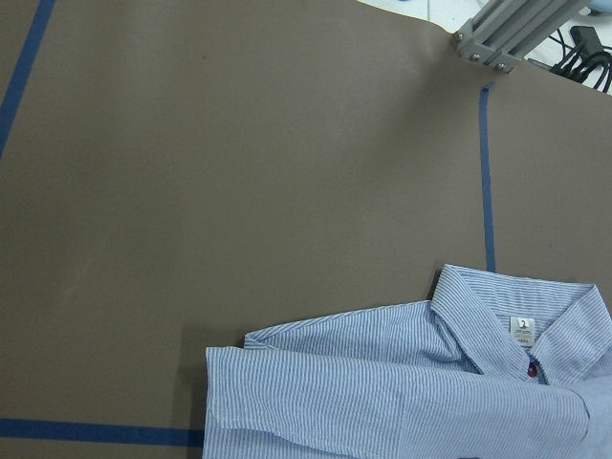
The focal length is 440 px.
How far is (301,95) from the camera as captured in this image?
381mm

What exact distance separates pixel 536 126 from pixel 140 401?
0.453 metres

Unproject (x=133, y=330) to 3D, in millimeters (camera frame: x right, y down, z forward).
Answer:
(-112, 63, 287)

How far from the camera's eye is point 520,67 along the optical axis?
48.8 centimetres

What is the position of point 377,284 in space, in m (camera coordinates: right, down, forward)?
(0.056, 0.042, 0.355)

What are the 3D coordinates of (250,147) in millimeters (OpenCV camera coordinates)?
(-44, -67, 351)

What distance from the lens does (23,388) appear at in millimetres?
258

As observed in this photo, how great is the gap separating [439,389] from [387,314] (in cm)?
6.4

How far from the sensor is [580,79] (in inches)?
24.11

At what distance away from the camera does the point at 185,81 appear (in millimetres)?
349

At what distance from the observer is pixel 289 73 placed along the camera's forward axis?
384mm

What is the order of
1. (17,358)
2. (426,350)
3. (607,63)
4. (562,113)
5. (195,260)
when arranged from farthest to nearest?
(607,63) → (562,113) → (426,350) → (195,260) → (17,358)

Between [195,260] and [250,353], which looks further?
[195,260]

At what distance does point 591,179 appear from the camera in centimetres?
47.5

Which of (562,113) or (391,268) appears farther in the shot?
(562,113)

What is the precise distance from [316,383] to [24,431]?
173 millimetres

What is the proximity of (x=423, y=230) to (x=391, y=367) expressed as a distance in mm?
127

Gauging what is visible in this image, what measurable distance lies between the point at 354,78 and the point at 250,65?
3.81 inches

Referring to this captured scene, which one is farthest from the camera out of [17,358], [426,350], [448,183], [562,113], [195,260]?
[562,113]

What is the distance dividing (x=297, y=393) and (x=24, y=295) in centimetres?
18.1

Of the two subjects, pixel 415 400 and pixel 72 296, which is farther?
pixel 415 400

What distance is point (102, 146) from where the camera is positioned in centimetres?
31.3

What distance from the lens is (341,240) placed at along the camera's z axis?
35.5 centimetres
